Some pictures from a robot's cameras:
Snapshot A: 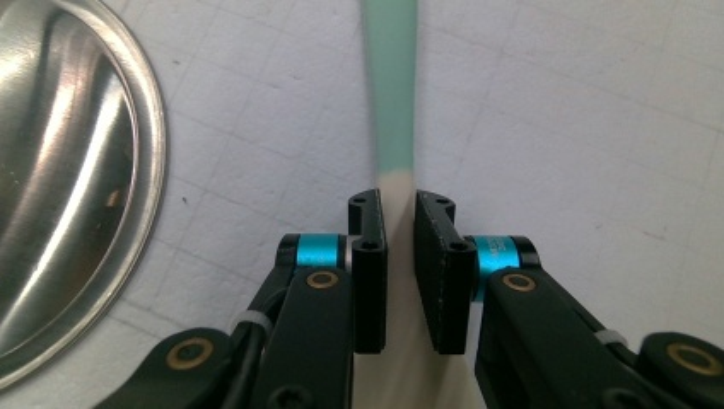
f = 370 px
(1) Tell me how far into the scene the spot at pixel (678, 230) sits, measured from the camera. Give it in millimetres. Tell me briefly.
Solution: That's 112 mm.
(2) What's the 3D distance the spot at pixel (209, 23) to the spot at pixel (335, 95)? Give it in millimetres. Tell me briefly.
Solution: Around 51 mm, point to point.
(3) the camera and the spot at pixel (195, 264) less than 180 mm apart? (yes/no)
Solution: Yes.
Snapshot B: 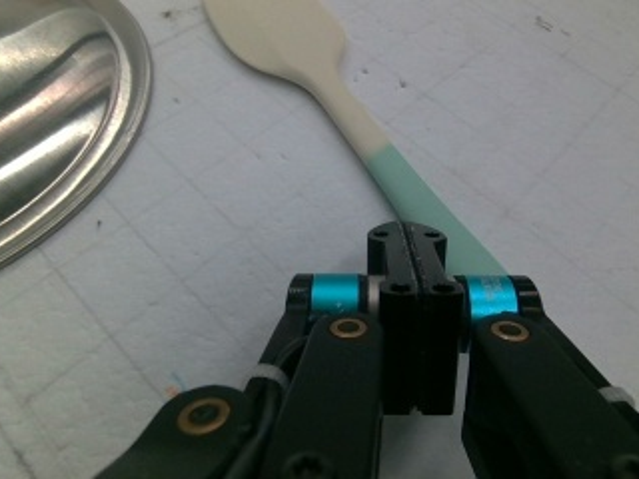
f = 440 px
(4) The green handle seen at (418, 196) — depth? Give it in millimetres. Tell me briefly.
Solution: It's 125 mm away.
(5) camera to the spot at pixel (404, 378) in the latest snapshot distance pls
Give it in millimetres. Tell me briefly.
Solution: It's 75 mm away.
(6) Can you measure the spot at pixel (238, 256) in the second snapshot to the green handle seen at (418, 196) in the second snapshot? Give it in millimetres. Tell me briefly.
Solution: Close to 54 mm.
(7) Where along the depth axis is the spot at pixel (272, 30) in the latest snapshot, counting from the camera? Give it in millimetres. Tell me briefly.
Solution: It's 161 mm away.
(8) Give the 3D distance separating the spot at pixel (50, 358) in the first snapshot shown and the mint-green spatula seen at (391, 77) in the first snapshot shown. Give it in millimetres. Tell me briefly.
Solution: Close to 135 mm.
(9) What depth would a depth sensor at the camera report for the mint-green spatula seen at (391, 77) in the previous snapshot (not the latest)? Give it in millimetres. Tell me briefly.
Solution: The depth is 121 mm.
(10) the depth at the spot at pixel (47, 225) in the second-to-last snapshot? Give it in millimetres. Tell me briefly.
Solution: Somewhere near 110 mm.
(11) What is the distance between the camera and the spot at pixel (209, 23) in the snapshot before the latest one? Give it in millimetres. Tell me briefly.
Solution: About 126 mm.
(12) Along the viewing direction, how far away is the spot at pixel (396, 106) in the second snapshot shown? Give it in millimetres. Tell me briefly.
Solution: About 144 mm from the camera.
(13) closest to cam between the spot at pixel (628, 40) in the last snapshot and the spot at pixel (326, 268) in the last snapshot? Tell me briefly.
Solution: The spot at pixel (326, 268) in the last snapshot, I think.
